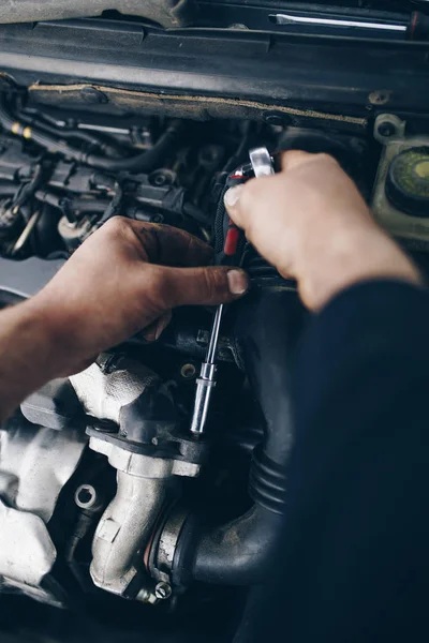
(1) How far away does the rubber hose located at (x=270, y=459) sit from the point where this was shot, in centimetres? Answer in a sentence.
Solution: It's roughly 79.7 cm from the lens.
